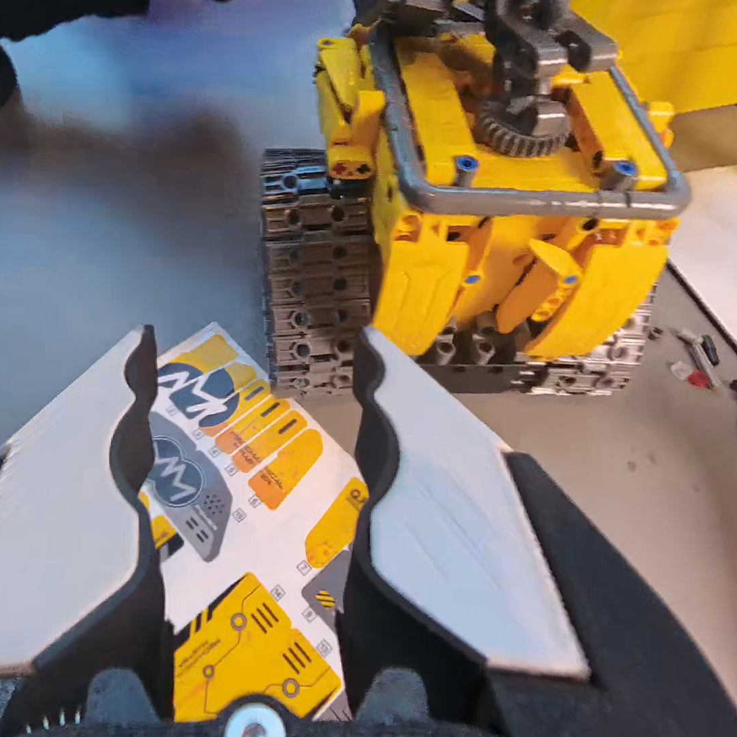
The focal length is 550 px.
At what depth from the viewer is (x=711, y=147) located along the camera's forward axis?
0.414m

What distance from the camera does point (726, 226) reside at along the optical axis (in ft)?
1.203

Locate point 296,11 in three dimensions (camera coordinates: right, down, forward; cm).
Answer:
(-6.2, -26.8, 41.5)

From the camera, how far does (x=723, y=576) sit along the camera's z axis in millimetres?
250

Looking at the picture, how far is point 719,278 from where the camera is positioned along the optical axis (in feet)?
1.119

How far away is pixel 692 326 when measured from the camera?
0.323 metres

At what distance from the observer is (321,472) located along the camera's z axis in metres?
0.230

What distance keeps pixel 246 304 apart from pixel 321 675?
0.546 ft

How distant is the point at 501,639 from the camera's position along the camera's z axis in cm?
6.8

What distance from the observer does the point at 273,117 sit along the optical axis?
13.63 inches

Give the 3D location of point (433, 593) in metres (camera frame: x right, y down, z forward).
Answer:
(0.007, 0.029, 0.072)

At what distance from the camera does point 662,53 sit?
1.173ft

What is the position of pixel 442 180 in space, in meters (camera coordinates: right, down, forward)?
(0.018, -0.055, 0.170)
